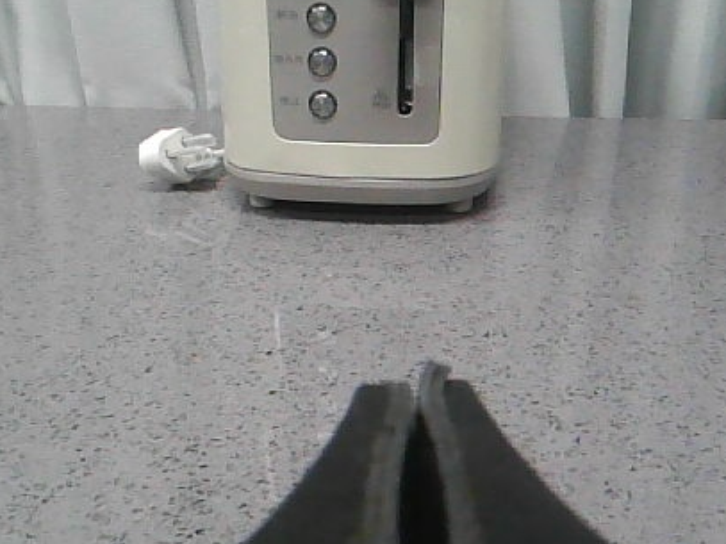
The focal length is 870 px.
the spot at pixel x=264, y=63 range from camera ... 421 mm
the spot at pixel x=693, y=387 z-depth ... 302 mm
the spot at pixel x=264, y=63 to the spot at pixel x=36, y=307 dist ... 153 mm
